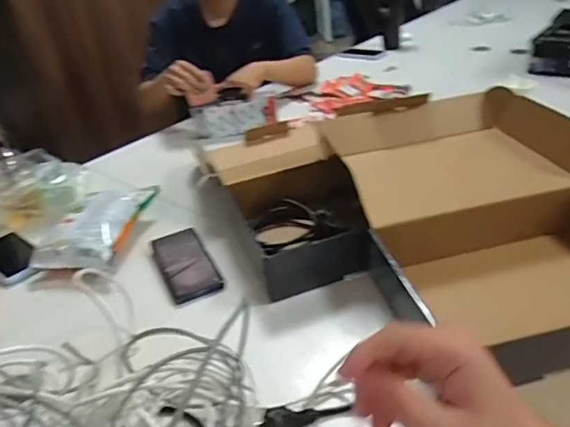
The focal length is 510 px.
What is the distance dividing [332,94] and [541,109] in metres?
0.646

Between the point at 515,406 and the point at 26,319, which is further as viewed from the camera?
the point at 26,319

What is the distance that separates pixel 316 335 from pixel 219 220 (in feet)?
1.061

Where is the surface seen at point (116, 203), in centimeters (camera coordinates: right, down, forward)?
(-28.3, -1.7, 86.7)

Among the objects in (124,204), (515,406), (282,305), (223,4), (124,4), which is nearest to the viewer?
(515,406)

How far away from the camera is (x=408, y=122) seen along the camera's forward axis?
2.979 feet

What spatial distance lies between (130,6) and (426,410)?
82.62 inches

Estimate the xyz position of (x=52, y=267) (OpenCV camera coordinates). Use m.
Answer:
(-0.359, 0.084, 0.796)

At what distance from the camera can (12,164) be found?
3.092 feet

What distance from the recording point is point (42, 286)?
0.805 m

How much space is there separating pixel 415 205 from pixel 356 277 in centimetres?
26.9

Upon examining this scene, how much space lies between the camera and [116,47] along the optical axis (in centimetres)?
200.4

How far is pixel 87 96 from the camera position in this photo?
192.2 cm

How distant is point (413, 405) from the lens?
29.1 cm

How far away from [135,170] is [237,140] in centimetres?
24.1

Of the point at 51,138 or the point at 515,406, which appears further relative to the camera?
the point at 51,138

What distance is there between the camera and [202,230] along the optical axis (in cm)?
87.1

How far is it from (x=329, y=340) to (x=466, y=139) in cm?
43.2

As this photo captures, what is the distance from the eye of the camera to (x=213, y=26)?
153.5 cm

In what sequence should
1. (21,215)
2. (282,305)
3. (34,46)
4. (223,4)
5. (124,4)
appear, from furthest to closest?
(124,4) > (34,46) > (223,4) > (21,215) > (282,305)

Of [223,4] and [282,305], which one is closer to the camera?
[282,305]

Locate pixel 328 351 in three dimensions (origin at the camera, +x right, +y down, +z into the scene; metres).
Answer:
(0.053, 0.168, 0.618)

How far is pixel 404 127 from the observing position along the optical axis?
2.997ft
